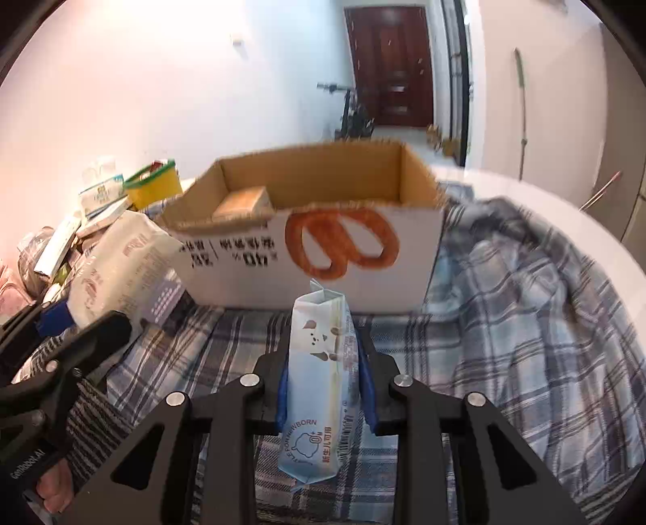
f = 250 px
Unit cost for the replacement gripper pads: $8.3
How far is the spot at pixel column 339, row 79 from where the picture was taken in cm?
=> 237.8
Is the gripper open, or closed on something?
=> Closed on a small packet
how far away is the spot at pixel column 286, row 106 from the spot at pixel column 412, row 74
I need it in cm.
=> 274.2
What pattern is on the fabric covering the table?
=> Plaid / checked
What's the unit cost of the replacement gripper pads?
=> $8.3
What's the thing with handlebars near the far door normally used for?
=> Riding
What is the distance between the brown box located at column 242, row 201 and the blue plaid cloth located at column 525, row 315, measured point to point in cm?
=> 28.8
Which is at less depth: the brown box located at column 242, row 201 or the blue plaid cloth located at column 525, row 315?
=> blue plaid cloth
